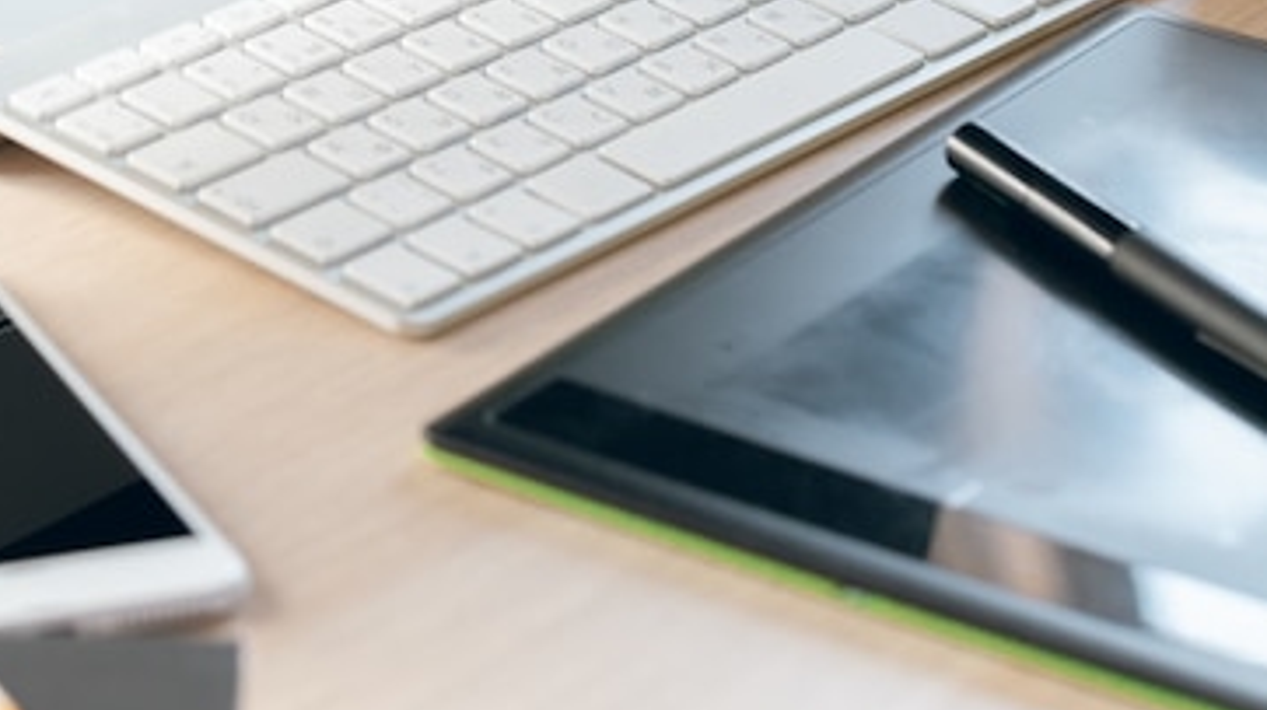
Prompt: Is the spacebar key near column 761, row 106 less than 18 in out from the lens?
Response: Nope.

Prompt: Has the white keyboard near column 561, row 36 got more than 18 in of space between it and the camera?
Response: Yep.

Prompt: Guess how far the surface at column 99, row 442 is from the lens. Reply in plain English.
Response: The surface at column 99, row 442 sits 38.5 in from the camera.

Prompt: Give me the depth of the surface at column 939, row 473. Reply in plain English.
Response: Along the camera's viewing axis, the surface at column 939, row 473 is 37.9 in out.

Prompt: Could you estimate how far the surface at column 596, row 194 is from the camera? Reply in plain English.
Response: The distance from the camera to the surface at column 596, row 194 is 41.4 in.

